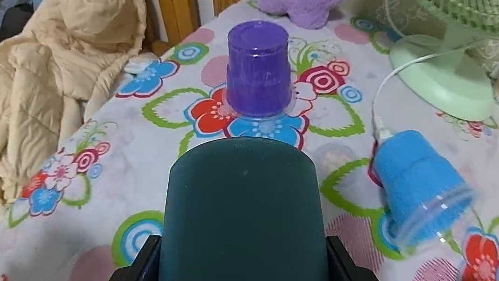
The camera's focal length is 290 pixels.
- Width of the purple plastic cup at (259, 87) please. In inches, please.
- About 2.2 inches.
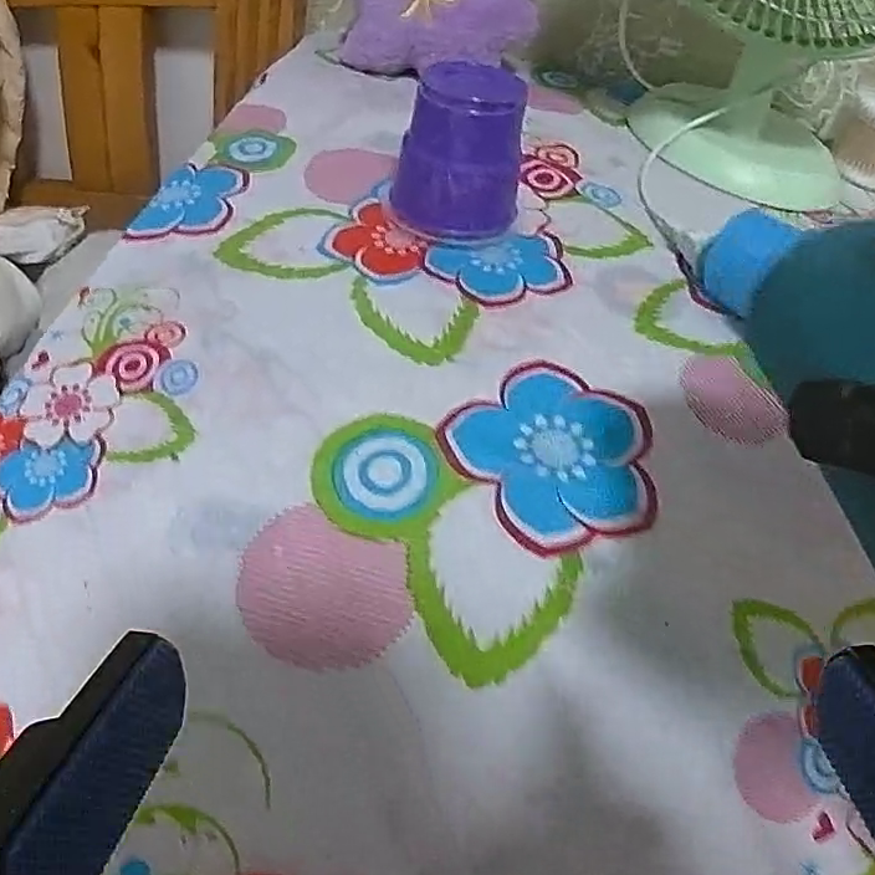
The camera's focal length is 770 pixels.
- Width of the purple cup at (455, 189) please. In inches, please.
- About 2.3 inches.
